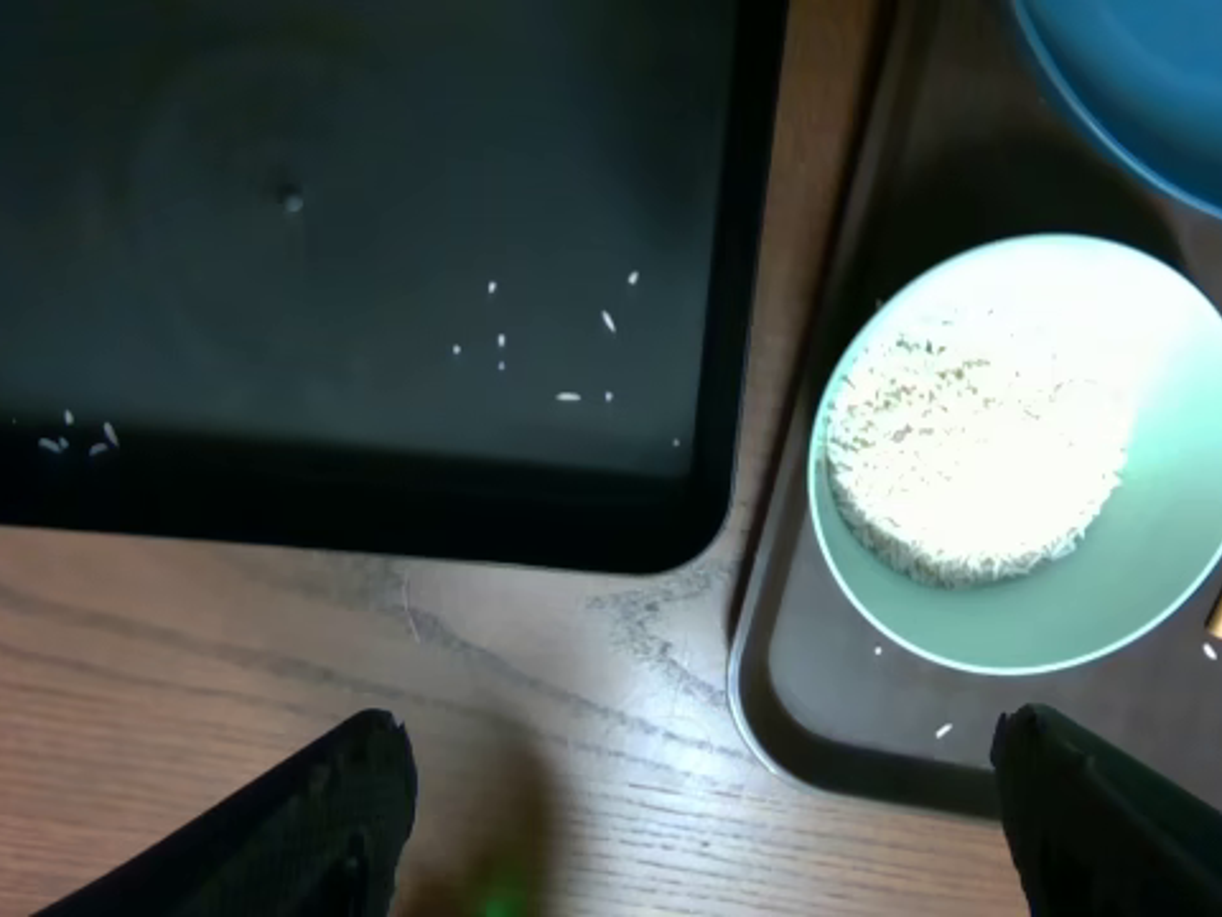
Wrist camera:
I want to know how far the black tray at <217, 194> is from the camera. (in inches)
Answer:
About 9.3 in.
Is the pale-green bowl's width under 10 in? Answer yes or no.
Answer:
Yes.
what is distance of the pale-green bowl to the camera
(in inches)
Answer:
About 9.7 in.
